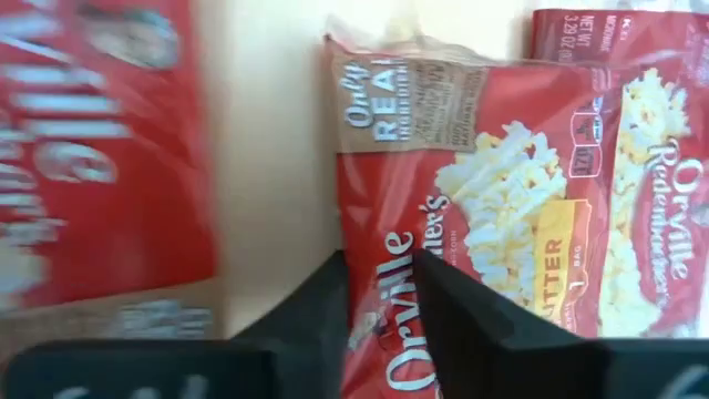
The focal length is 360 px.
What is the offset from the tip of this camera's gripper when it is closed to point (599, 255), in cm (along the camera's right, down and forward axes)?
(7.8, 0.1, 1.7)

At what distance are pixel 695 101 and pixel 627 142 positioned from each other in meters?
0.043

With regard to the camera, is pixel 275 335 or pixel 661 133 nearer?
pixel 275 335

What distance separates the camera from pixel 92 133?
74 millimetres

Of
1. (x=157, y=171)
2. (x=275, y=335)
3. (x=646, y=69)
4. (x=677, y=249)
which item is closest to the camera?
(x=275, y=335)

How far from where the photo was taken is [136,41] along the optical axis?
0.075 m

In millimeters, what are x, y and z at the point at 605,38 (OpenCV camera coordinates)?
(84, -54, 117)

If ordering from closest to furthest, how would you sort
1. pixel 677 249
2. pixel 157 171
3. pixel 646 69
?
pixel 157 171 → pixel 646 69 → pixel 677 249

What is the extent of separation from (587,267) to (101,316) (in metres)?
0.143

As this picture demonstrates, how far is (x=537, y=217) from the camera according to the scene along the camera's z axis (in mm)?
107

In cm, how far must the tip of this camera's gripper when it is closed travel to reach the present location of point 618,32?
10.9

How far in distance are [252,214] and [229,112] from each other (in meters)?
0.025

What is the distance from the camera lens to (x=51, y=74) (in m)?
0.070

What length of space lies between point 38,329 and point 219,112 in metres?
0.062

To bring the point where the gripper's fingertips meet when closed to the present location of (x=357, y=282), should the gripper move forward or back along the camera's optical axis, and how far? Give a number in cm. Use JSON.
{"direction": "back", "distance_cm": 2.0}

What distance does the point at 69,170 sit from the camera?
74 mm

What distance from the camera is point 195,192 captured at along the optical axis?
8.4 centimetres

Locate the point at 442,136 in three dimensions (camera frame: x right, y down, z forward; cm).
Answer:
(2.3, -1.6, 9.2)

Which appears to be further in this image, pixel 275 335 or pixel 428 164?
pixel 428 164

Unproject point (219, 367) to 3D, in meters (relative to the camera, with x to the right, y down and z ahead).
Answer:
(-0.013, 0.016, 0.034)

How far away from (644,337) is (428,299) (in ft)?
0.422

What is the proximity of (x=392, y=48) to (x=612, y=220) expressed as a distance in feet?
0.338

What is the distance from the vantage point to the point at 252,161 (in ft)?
0.290

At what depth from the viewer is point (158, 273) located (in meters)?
0.083

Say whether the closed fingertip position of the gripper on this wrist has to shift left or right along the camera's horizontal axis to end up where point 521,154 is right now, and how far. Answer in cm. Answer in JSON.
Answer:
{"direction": "right", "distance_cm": 3.8}

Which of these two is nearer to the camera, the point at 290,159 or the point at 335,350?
the point at 335,350

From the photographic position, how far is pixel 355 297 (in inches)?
3.51
